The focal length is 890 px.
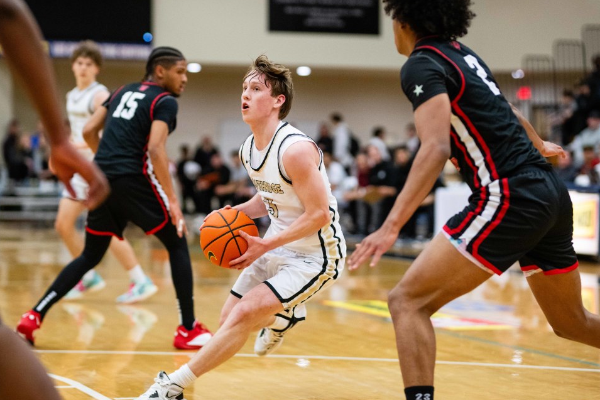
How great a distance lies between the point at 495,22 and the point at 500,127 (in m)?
19.1

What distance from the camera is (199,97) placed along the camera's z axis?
23.6 m

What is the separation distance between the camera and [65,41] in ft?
64.5

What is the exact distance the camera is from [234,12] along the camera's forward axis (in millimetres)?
20993

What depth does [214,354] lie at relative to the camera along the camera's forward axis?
4177mm

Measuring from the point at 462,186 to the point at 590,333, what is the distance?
457 inches

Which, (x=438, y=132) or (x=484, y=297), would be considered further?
(x=484, y=297)

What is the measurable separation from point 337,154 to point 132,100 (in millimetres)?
14065

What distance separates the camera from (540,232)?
143 inches

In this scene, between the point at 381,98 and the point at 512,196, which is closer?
the point at 512,196

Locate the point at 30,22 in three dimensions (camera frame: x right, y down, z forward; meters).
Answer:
(-0.67, -0.44, 2.21)

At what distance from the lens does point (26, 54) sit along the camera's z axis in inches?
86.5

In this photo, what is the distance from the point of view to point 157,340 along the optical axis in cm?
630

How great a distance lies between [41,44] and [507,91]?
68.9 feet

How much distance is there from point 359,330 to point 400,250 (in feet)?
25.4

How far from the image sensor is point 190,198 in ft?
69.1

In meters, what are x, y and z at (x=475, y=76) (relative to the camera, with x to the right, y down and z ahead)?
(0.72, -0.51, 3.65)

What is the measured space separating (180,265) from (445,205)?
8808 mm

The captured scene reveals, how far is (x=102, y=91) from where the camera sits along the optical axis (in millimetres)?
7851

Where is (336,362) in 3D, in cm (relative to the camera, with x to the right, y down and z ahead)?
(23, 102, 560)

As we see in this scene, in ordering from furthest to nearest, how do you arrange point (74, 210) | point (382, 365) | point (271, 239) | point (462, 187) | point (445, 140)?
1. point (462, 187)
2. point (74, 210)
3. point (382, 365)
4. point (271, 239)
5. point (445, 140)

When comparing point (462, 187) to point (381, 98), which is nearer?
point (462, 187)

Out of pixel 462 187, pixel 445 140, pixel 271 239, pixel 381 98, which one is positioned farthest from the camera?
pixel 381 98
